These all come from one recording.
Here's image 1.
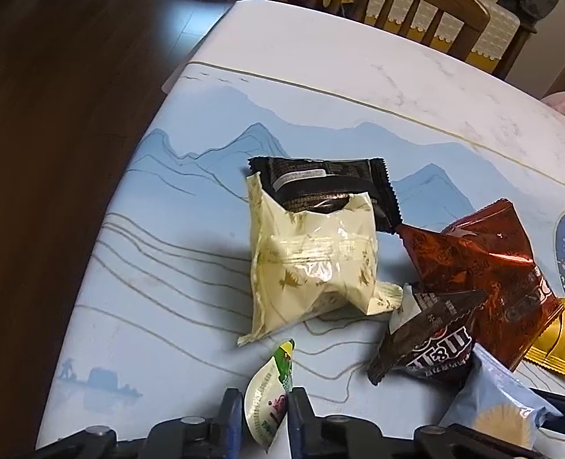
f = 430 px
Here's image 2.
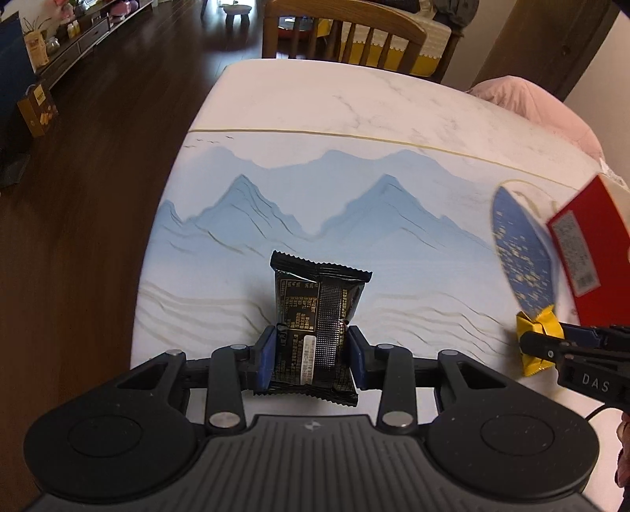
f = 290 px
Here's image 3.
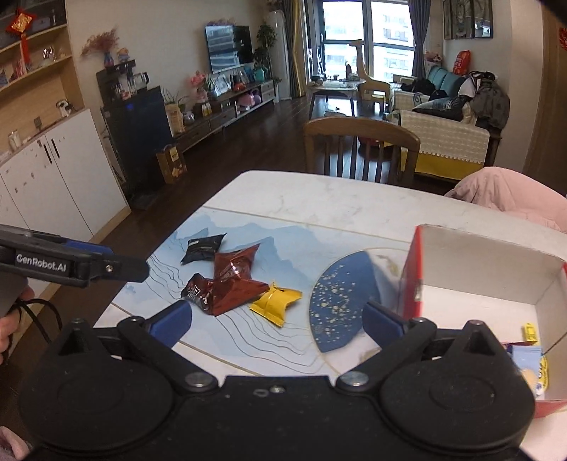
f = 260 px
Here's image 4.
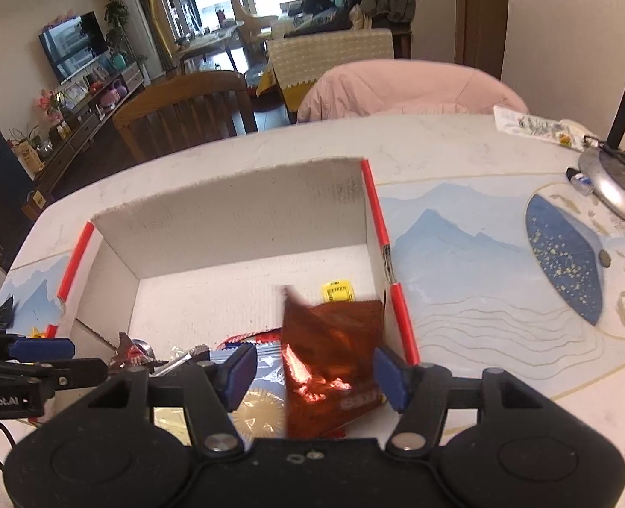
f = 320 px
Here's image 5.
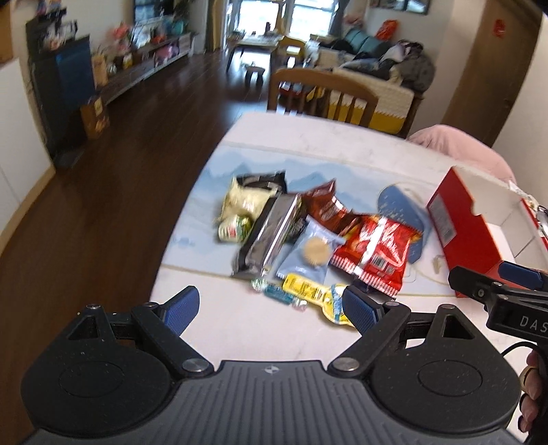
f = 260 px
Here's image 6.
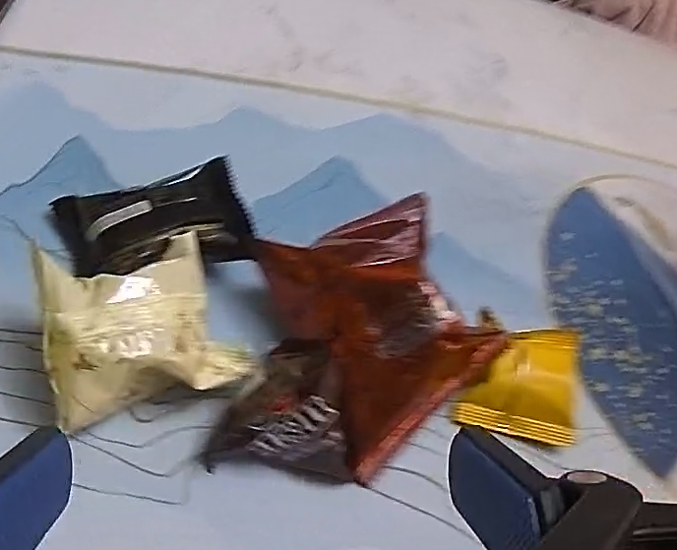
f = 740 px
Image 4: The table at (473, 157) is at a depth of 403mm.
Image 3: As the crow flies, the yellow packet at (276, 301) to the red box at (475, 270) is 294mm.
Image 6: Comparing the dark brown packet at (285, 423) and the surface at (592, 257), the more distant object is the surface at (592, 257).
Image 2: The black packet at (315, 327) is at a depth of 142mm.
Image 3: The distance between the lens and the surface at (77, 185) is 1468mm.
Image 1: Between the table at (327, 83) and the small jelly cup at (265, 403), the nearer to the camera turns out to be the small jelly cup.
